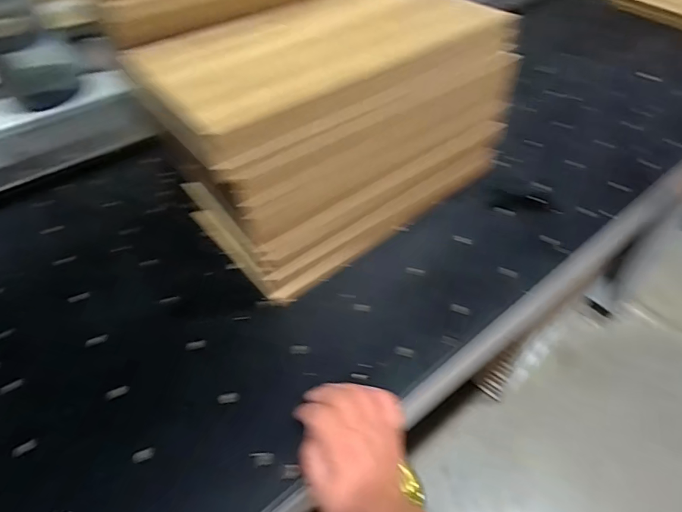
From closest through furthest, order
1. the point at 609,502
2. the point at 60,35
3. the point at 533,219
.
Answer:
the point at 533,219 < the point at 60,35 < the point at 609,502

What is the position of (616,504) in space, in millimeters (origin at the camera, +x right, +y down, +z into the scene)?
(725, 652, 1113)

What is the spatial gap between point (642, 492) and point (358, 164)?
1244 mm

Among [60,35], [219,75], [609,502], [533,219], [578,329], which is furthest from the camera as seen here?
[578,329]

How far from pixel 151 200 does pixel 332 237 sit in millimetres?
315

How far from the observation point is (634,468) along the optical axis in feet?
3.76

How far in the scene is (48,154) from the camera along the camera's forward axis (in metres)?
0.67

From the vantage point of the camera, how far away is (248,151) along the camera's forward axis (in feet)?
1.18

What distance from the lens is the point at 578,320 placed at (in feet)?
4.54

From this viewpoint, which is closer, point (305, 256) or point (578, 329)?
point (305, 256)

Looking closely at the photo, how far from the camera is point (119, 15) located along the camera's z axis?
0.44 m

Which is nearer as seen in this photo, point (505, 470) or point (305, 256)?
point (305, 256)

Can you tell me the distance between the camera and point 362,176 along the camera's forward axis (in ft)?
1.53

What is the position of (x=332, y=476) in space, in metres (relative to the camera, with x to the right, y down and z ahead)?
(-0.006, 0.178, 0.357)

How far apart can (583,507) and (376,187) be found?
1.16 m

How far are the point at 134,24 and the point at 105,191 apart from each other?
310 mm

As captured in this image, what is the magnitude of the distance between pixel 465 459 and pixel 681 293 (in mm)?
1002

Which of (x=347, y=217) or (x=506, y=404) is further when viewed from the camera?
(x=506, y=404)

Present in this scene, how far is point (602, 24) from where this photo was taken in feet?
2.94

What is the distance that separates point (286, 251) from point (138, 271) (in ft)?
0.71

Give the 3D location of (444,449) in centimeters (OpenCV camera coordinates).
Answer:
(30.0, 55.5, 124.4)

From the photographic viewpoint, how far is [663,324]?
147.9cm

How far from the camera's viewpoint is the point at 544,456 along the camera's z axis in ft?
3.98
